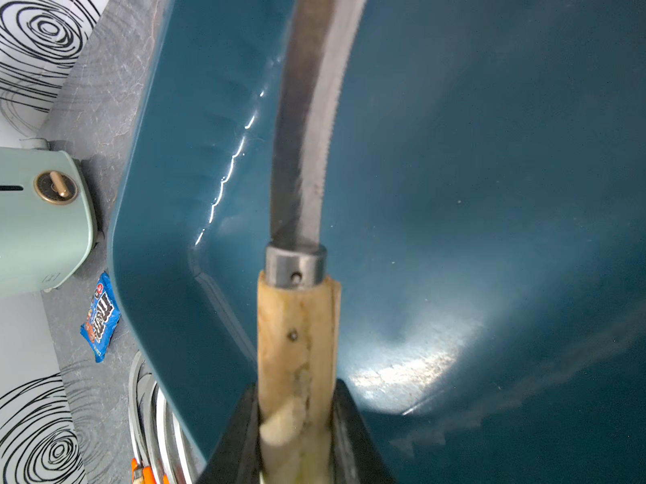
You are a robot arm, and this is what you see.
Question: Compared with the surface at (146,266), is the surface at (549,464) farther from the camera? True or false?
Answer: False

Question: How much extra depth does the surface at (432,245) have over the handle at pixel (297,335)?
Answer: 8.1 centimeters

Question: Estimate how far from the lens the tray floor at pixel (502,209) is.
Answer: 13.2 centimeters

Question: how far the handle at pixel (297,335) from the surface at (146,266)
Answer: 18.4 centimeters

Question: Is the surface at (554,69) located more distant from the camera compared to the surface at (8,94)? True or false?
Answer: False

Question: How far off is the surface at (458,70) from whoever took this picture?
Answer: 13.1 centimeters

